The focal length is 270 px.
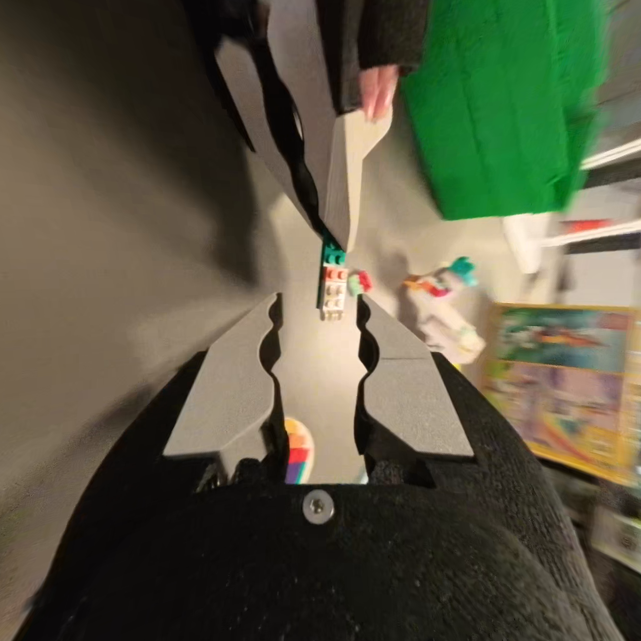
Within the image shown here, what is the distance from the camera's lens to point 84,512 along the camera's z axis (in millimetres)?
53

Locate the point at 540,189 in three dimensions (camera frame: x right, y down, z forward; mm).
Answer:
(176, -105, 216)

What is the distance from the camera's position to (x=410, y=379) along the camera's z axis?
8.3cm

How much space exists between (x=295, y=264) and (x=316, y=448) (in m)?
0.134

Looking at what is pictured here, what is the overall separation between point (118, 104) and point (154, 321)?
0.093 m

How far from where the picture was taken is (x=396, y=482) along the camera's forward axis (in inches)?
2.28

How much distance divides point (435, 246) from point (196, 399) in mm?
284

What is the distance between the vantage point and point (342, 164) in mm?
111

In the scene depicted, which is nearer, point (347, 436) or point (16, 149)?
point (16, 149)

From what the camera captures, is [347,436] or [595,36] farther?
[595,36]

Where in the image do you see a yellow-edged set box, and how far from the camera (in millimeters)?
[562,381], 319 millimeters

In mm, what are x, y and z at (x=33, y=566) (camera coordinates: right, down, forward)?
(-116, 99, 108)

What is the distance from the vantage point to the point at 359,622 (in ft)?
0.125

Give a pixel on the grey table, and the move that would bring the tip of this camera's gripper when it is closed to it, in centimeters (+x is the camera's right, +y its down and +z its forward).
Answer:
(139,208), offset (-8.2, -3.7, -3.2)

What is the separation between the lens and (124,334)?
0.399 feet

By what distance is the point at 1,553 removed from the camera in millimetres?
103

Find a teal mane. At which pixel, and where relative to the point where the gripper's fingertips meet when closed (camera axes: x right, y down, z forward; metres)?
(463, 270), offset (0.115, -0.027, 0.063)

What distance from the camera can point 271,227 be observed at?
0.164 metres

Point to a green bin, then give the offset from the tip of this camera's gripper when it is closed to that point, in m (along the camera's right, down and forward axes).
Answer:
(503, 104), offset (0.133, -0.143, 0.042)

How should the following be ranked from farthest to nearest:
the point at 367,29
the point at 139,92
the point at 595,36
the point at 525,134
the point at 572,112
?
the point at 572,112 > the point at 595,36 > the point at 525,134 > the point at 139,92 > the point at 367,29

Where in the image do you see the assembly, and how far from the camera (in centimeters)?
(332, 284), 14.8 centimeters

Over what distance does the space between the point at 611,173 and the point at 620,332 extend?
1465 millimetres
